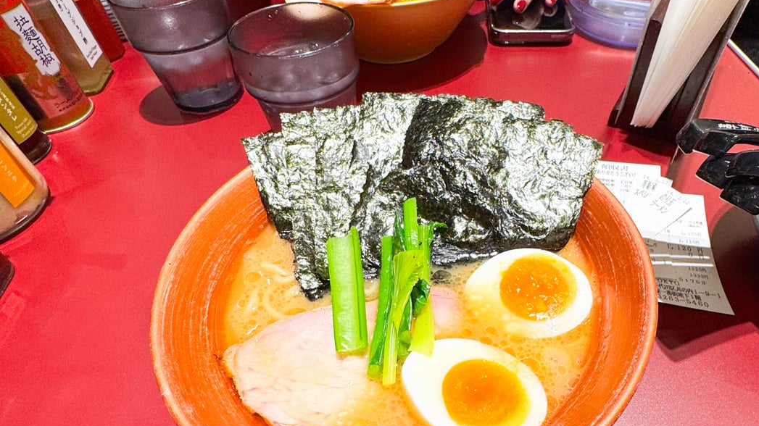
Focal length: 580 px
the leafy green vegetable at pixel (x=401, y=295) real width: 0.8 inches
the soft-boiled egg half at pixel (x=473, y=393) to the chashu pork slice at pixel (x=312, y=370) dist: 2.7 inches
